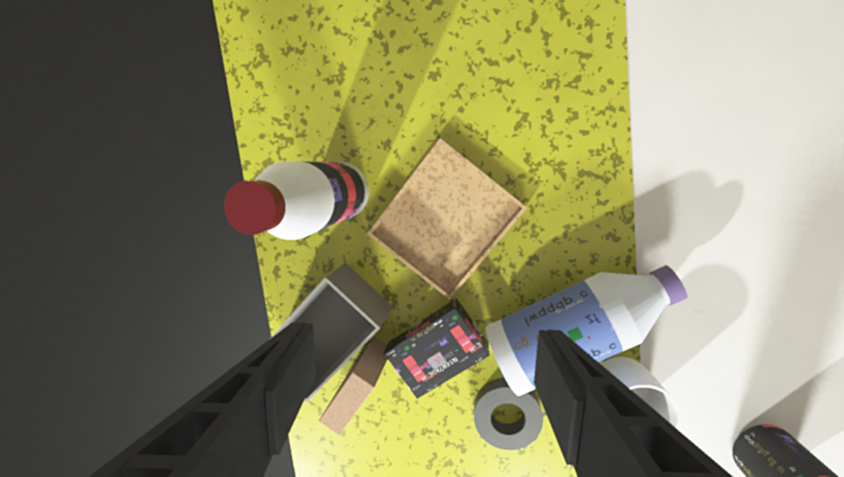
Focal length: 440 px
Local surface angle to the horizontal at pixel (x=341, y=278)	90 deg
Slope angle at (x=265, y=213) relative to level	0 deg
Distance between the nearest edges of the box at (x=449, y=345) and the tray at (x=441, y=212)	5 mm
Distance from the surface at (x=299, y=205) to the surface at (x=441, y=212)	157 mm
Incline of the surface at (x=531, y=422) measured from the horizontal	0 deg
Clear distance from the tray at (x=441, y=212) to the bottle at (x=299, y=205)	18 mm
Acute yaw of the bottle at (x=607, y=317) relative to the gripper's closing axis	30 deg
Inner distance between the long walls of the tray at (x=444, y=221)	89 mm
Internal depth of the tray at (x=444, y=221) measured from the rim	10 mm
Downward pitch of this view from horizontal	78 deg
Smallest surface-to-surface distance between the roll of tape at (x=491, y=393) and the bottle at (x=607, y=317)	7 mm
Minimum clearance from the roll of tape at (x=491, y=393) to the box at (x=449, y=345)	32 mm
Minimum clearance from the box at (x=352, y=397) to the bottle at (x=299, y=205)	117 mm
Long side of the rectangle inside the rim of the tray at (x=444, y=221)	101 mm
